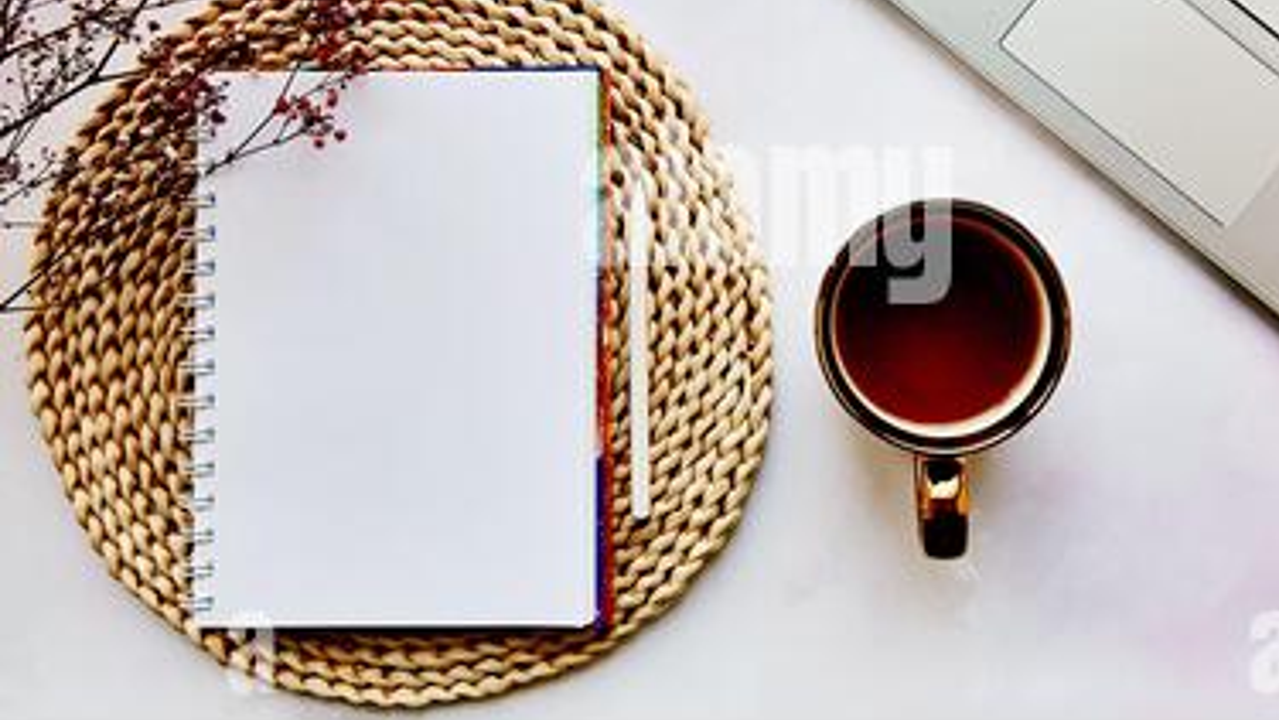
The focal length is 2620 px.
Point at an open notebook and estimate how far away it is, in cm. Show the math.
Pixel: (404, 363)
Opposite edges: (370, 622), (438, 76)
Apparent span = sqrt((438 - 370)**2 + (622 - 76)**2) = 550 px
Physical span ~ 20.9 cm
Depth = focal length * physical span / apparent span = 2620 * 20.9 / 550 = 99.6 cm
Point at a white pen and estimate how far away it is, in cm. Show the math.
Pixel: (639, 353)
Opposite edges: (636, 182), (639, 520)
Apparent span = sqrt((639 - 636)**2 + (520 - 182)**2) = 338 px
Physical span ~ 12.8 cm
Depth = focal length * physical span / apparent span = 2620 * 12.8 / 338 = 99.2 cm
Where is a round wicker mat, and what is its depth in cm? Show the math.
Pixel: (144, 329)
Opposite edges: (35, 370), (765, 288)
Apparent span = sqrt((765 - 35)**2 + (370 - 288)**2) = 735 px
Physical span ~ 28.0 cm
Depth = focal length * physical span / apparent span = 2620 * 28.0 / 735 = 99.8 cm
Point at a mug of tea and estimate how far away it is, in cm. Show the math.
Pixel: (943, 342)
Opposite edges: (943, 199), (943, 557)
Apparent span = 557 - 199 = 358 px
Physical span ~ 13.3 cm
Depth = focal length * physical span / apparent span = 2620 * 13.3 / 358 = 97.3 cm
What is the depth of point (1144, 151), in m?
0.994
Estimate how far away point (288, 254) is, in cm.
99.5
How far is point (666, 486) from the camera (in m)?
0.997
